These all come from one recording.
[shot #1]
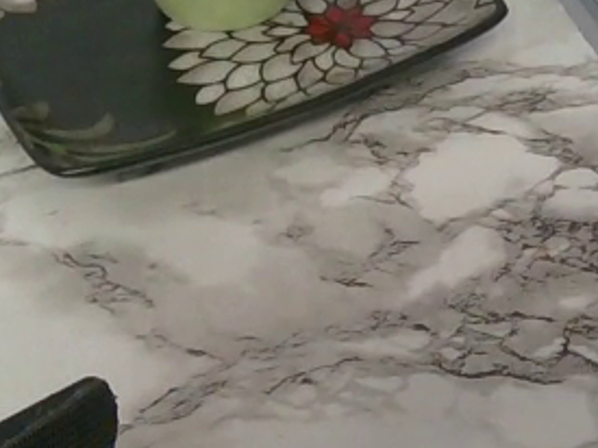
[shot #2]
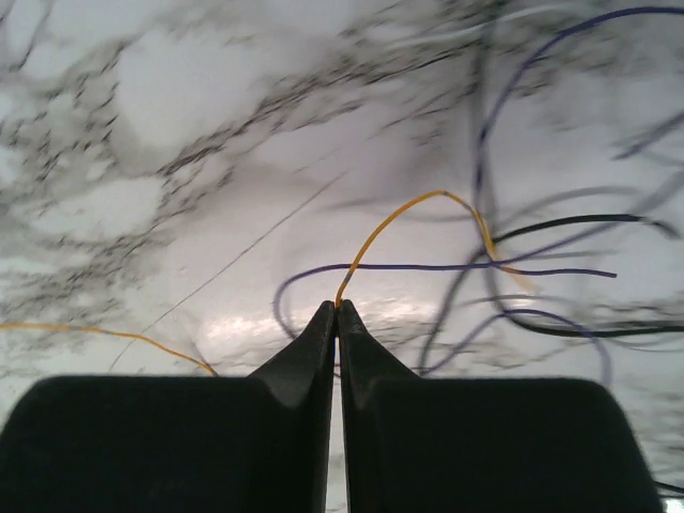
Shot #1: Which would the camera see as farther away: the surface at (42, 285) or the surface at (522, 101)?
surface at (522, 101)
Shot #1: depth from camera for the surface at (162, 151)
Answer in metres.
0.296
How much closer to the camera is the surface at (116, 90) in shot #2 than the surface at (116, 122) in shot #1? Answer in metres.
0.156
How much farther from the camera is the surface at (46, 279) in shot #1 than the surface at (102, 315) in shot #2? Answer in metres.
0.072
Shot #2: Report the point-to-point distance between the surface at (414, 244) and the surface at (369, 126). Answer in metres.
0.054
